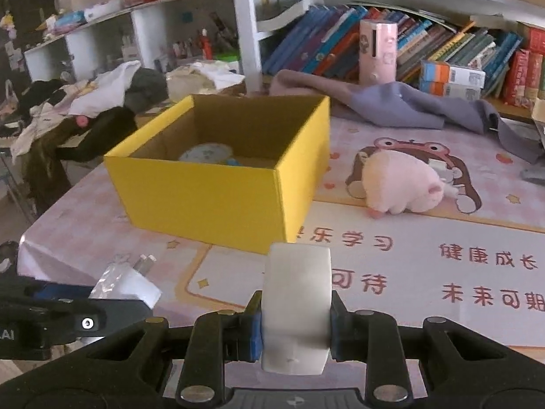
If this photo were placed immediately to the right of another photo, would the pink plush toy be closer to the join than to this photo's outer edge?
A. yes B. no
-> B.
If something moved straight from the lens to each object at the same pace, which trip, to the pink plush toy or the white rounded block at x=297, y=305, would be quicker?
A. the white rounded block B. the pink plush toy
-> A.
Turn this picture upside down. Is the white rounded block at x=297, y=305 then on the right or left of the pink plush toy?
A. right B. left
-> A.
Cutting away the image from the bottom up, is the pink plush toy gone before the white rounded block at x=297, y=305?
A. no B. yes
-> A.
